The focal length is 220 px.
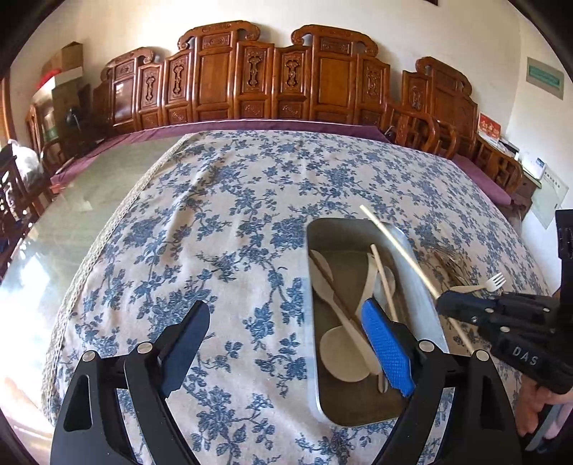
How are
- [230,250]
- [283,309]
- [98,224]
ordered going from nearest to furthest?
[283,309] → [230,250] → [98,224]

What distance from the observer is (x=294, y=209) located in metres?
0.343

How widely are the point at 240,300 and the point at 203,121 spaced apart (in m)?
1.301

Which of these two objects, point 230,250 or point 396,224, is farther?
point 396,224

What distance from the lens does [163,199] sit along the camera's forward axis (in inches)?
13.80

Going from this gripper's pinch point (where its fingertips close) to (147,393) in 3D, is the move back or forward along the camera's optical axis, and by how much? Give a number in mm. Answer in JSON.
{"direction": "back", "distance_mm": 84}

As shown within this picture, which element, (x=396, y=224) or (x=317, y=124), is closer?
(x=396, y=224)

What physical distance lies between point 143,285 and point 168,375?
0.697ft

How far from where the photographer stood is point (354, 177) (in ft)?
1.424

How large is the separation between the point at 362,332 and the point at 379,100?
4.504 ft

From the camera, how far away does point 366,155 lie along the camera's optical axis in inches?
20.91

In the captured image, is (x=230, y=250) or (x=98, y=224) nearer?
(x=230, y=250)

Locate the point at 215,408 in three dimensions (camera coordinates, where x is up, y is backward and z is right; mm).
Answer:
(-146, -147, -62)

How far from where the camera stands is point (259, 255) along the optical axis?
0.273 m

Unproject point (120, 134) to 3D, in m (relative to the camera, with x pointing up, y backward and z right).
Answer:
(0.784, -1.107, -1.190)

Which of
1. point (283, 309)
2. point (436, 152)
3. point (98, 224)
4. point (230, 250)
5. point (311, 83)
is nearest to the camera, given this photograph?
point (283, 309)

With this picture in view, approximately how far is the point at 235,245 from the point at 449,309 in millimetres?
252

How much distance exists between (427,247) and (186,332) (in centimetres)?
34.8

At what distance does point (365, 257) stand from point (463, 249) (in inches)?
8.65

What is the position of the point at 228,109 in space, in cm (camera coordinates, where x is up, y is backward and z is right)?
(79.5, -109.8, -34.2)

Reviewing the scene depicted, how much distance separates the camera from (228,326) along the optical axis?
0.207 metres

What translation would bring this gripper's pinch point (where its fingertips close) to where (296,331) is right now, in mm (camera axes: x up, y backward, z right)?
(-53, -77, 11)

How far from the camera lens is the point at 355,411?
0.150m

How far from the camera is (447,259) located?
28.5cm

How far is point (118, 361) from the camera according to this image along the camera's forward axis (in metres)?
0.060

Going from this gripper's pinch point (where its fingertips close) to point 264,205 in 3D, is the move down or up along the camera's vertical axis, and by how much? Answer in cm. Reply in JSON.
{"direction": "up", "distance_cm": 9.4}

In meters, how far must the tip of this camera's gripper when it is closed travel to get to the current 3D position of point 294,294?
0.109
